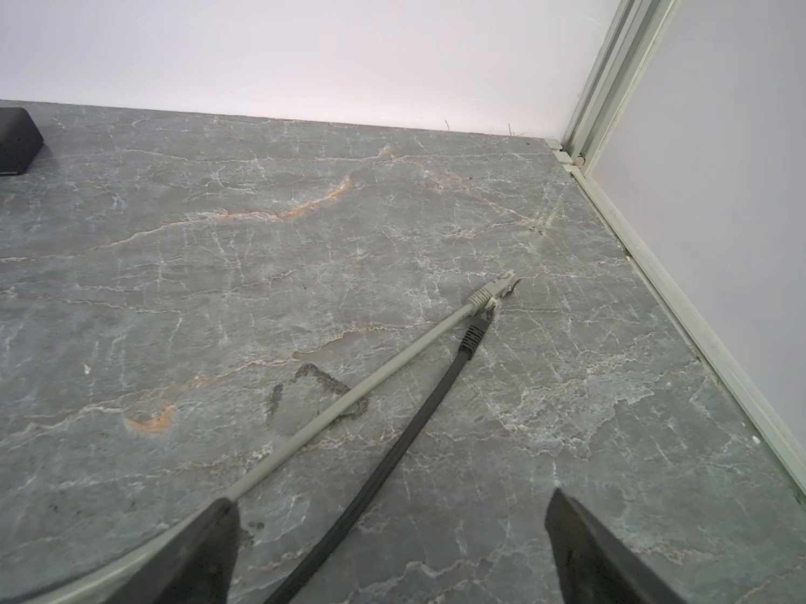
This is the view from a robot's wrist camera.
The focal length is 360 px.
Input: Checking alignment with the grey plug located at 493,292: does the arm go left or right?
Output: right
Input: Tell me whether the black plug located at 475,335 is left or right of the end effector.
Output: right
Input: How far ahead of the fingertips is the grey plug located at 493,292, measured along the gripper's pointing direction? I need it in metres. Leave out the unit.
Output: 0.150
